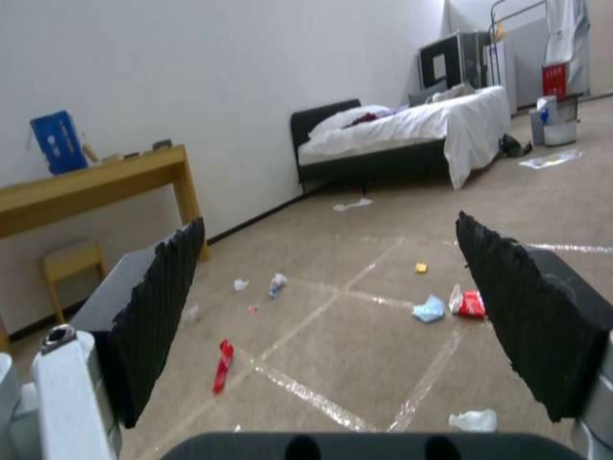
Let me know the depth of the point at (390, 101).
About 5299 millimetres from the camera.
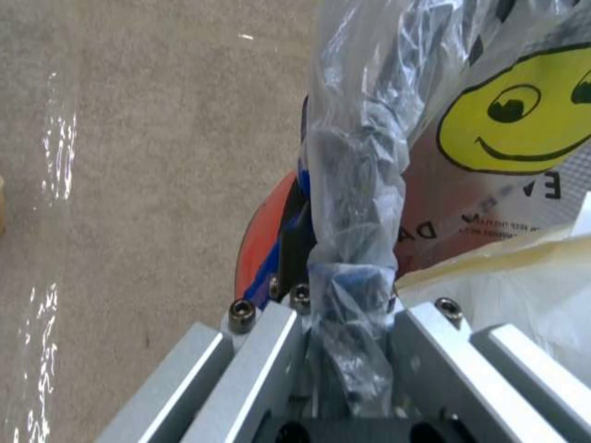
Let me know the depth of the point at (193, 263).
About 455 millimetres from the camera.
